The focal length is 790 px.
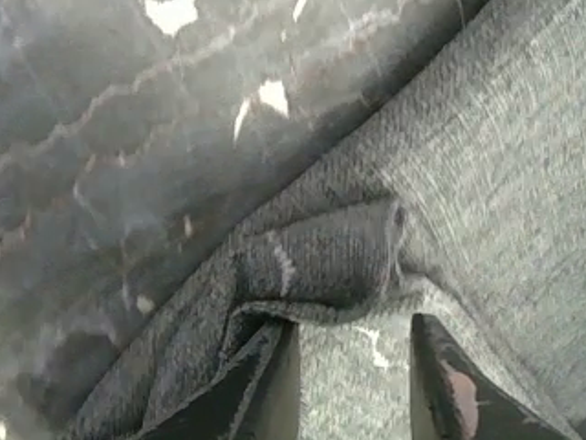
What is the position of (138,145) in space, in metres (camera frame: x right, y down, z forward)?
(-0.023, -0.011, 0.124)

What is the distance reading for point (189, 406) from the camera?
0.098m

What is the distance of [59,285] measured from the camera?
0.128m

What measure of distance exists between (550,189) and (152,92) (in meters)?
0.103

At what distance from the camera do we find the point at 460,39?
15.0 cm

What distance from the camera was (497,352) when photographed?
0.214 m

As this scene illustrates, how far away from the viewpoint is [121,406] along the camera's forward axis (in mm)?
141

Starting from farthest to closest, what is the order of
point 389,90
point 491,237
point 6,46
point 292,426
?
point 491,237, point 389,90, point 292,426, point 6,46

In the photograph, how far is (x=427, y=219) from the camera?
0.164 metres

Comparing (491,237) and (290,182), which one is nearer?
(290,182)

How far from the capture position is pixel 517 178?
17.4cm

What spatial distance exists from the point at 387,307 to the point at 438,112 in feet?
0.145

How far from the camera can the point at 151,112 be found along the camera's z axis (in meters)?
0.123

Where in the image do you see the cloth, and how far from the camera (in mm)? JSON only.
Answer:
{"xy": [561, 171], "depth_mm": 181}

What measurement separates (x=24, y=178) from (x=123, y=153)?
0.015 m

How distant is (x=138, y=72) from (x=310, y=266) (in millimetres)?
49

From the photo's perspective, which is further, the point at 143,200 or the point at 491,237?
the point at 491,237

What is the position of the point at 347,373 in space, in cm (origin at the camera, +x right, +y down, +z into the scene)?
(1.2, 3.4, 17.8)
